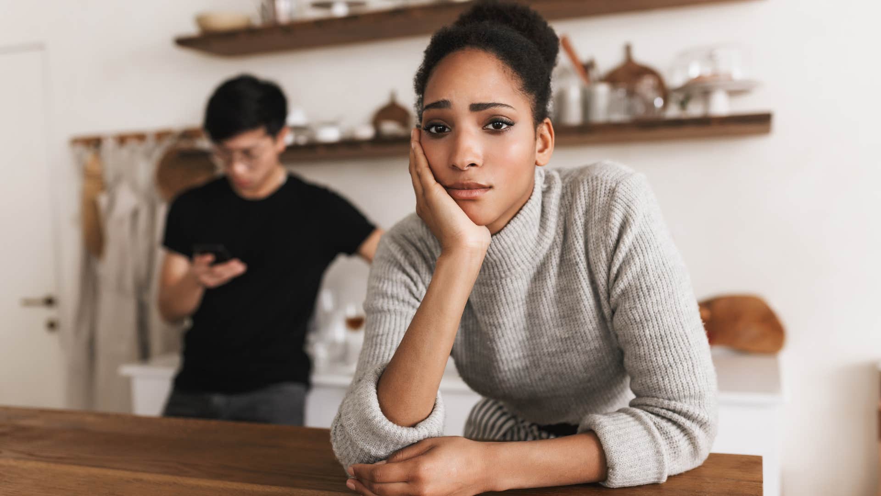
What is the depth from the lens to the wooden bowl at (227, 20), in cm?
272.7
